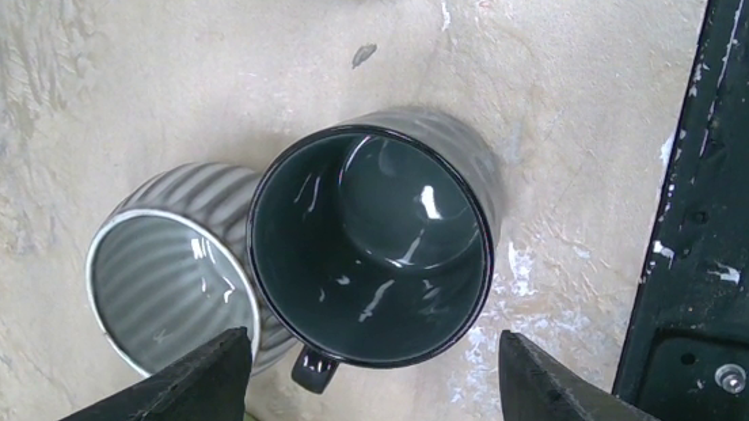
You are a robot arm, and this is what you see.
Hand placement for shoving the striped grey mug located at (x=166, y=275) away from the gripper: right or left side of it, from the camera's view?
Right.

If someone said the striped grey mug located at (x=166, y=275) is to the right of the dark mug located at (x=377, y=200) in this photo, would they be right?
No.

